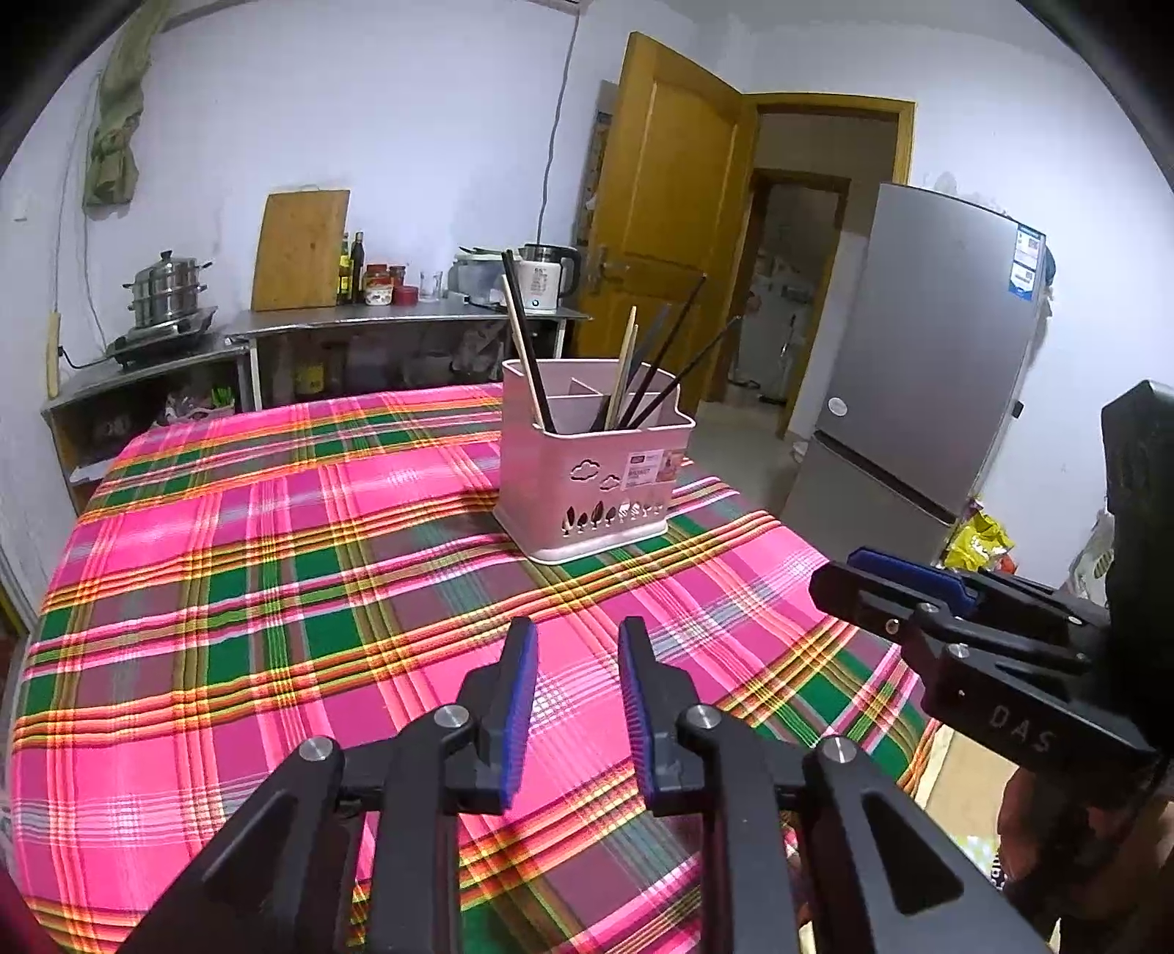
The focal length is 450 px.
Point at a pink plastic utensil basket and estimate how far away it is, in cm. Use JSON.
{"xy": [577, 494], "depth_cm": 34.4}
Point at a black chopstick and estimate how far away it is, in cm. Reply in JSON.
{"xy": [519, 303], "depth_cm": 27.9}
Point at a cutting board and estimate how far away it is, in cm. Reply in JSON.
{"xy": [295, 273], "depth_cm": 115.9}
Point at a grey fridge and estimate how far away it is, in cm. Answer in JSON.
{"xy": [919, 405], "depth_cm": 86.7}
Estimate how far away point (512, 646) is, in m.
0.100
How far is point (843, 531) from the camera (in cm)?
111.9
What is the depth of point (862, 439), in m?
1.026
